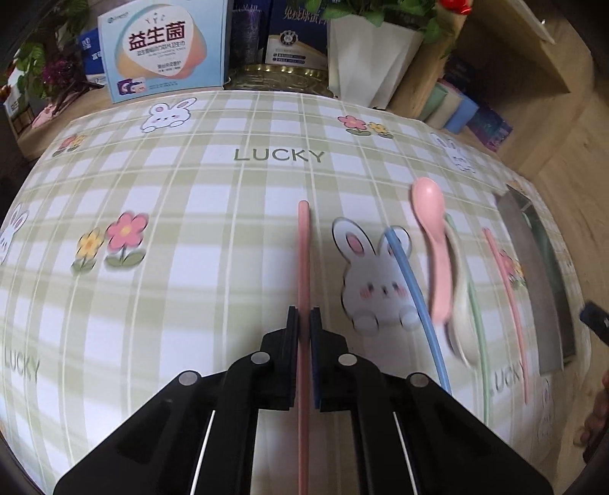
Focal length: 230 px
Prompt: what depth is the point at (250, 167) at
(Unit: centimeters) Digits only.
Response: 21

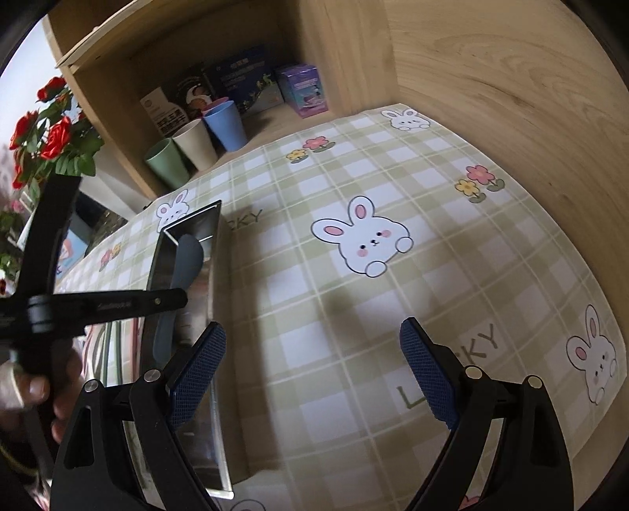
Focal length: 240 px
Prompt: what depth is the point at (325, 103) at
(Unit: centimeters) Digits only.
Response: 46

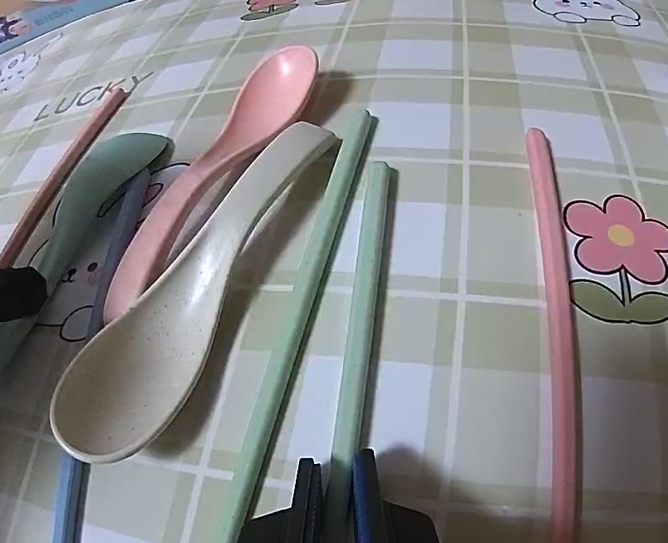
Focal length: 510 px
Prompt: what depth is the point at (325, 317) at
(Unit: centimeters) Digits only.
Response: 16

